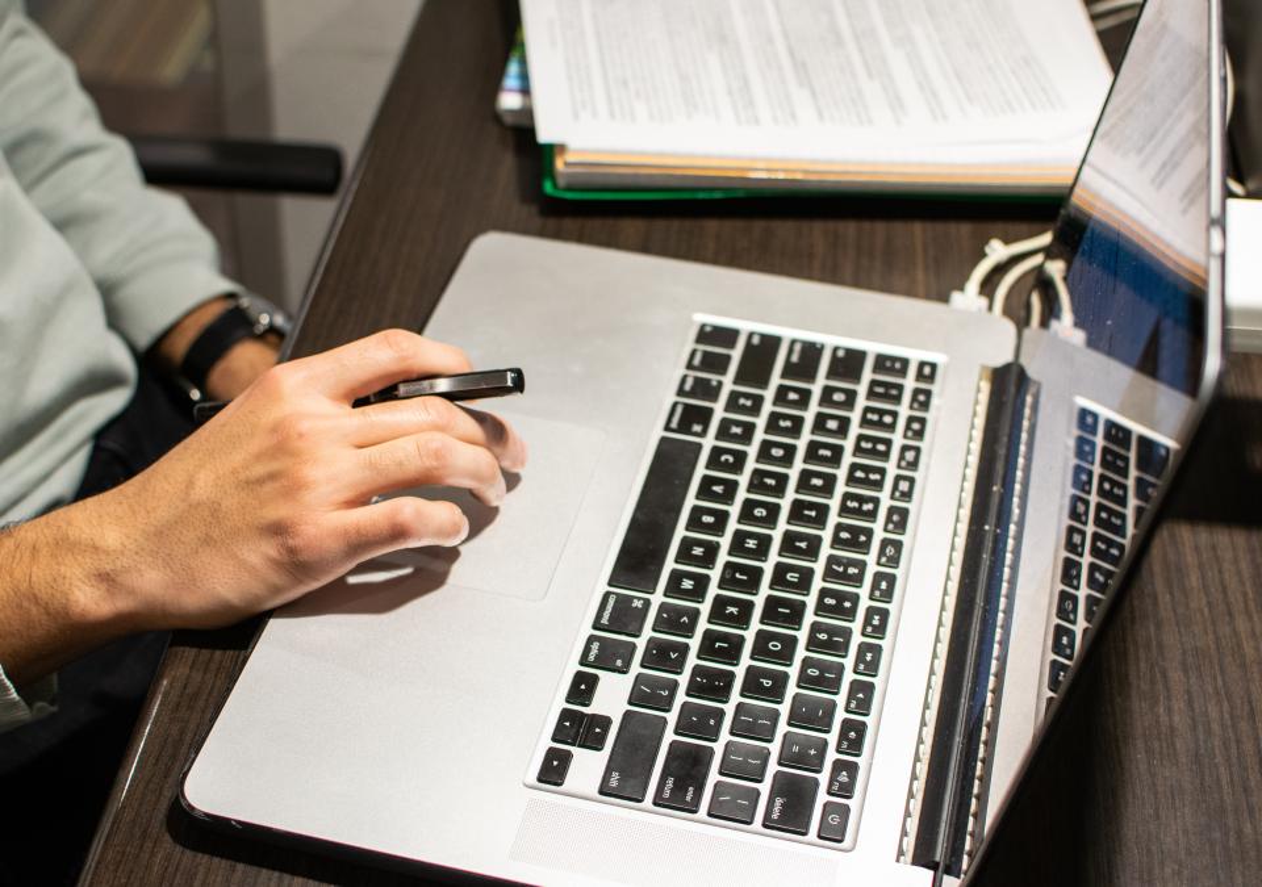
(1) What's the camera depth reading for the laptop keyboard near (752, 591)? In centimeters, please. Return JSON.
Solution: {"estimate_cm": 62.4}
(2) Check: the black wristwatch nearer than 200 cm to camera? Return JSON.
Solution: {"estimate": true}
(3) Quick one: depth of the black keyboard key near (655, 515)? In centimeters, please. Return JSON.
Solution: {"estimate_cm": 64.9}
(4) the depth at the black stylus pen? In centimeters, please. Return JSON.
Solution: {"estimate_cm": 63.9}
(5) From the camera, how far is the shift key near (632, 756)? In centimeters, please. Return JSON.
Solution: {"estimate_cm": 57.8}
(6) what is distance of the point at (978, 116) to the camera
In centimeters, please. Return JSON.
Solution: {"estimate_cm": 78.4}
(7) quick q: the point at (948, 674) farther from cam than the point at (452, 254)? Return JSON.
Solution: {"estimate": false}
